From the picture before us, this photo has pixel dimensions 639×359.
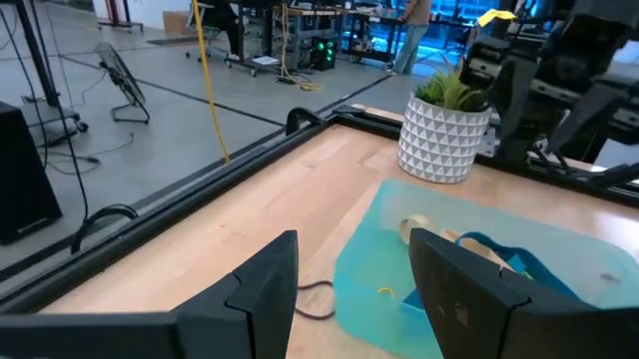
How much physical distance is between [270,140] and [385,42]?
3.44 metres

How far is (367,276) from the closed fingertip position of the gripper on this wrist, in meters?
0.25

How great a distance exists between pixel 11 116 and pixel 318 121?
138.3 centimetres

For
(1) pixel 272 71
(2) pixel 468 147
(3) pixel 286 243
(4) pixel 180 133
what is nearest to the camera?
(3) pixel 286 243

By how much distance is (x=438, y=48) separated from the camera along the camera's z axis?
5038mm

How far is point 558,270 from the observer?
0.35 meters

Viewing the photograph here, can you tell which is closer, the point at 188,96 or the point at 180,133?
the point at 180,133

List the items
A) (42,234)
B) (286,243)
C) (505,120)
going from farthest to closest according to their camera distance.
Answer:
(42,234) > (505,120) > (286,243)

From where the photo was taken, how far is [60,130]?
236.0cm

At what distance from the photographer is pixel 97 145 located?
7.502ft

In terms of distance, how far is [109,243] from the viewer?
321mm

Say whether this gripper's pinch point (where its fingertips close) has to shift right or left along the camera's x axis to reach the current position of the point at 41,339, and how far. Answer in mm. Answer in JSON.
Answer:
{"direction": "left", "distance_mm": 41}

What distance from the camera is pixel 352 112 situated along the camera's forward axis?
2.460ft

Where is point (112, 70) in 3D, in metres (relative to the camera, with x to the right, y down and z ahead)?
(-1.720, -0.922, 2.624)

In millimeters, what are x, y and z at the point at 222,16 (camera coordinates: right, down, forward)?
(-1366, -2275, 4389)

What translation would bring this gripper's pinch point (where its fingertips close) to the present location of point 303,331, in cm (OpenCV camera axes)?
(-2.7, 10.9, 16.8)

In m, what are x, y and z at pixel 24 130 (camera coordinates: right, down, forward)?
(-1.237, -0.218, 1.329)

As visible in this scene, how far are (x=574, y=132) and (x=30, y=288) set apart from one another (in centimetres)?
49.4

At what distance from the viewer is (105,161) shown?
2113 mm

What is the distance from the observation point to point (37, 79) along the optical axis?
9.828ft

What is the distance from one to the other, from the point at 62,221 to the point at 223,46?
4.47 m

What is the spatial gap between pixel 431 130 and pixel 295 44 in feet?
15.07

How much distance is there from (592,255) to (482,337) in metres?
0.36

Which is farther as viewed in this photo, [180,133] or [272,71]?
[272,71]

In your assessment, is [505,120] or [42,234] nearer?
[505,120]

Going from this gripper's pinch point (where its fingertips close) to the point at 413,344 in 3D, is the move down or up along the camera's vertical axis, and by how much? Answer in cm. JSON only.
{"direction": "down", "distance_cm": 10.8}

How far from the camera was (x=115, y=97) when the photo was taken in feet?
10.32
